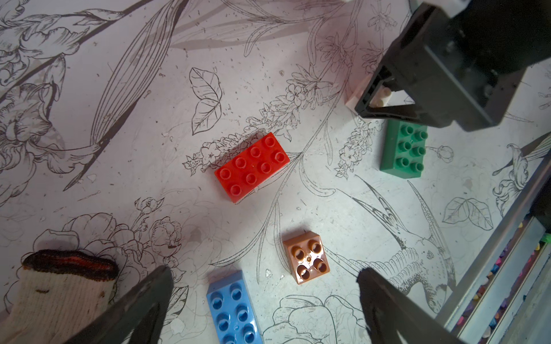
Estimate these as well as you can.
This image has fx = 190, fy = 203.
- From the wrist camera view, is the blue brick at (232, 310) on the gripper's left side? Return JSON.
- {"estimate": true}
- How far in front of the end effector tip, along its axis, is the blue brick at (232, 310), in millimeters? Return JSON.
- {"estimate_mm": 29}
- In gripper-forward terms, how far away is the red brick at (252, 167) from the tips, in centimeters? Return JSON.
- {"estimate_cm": 9.3}
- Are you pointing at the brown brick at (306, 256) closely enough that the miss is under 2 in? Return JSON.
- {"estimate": false}
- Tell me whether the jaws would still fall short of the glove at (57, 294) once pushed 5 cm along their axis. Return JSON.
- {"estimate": false}
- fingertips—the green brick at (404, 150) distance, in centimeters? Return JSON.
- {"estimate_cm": 18.3}
